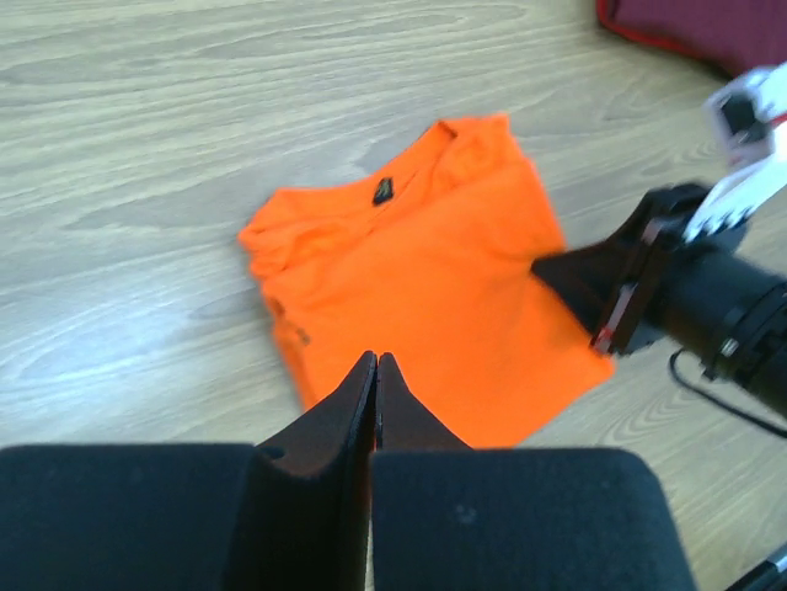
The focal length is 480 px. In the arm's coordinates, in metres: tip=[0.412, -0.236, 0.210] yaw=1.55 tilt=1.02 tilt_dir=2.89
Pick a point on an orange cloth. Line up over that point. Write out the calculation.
Orange cloth: pixel (416, 276)
Where the gripper would land: (290, 356)
Offset right in the image ≈ 0.085 m
Offset up in the image ≈ 0.056 m
Image right, in the arm's axes = (cos(yaw), sin(yaw)) = (cos(1.55), sin(1.55)) = (0.021, 1.000)
Image up, in the arm's axes = (-sin(yaw), cos(yaw)) = (-1.000, 0.021)
Move = offset right · image right + offset up · image up = 0.085 · (0.021, 1.000) + 0.056 · (-1.000, 0.021) = (-0.054, 0.086) m
Goal = tip + move = (0.412, -0.236) + (-0.054, 0.086) = (0.358, -0.150) m
Length of the move = √((-0.054)² + 0.086²) = 0.102 m
Lined up to begin with (within 0.02 m)? 0.102 ≥ 0.02, so no
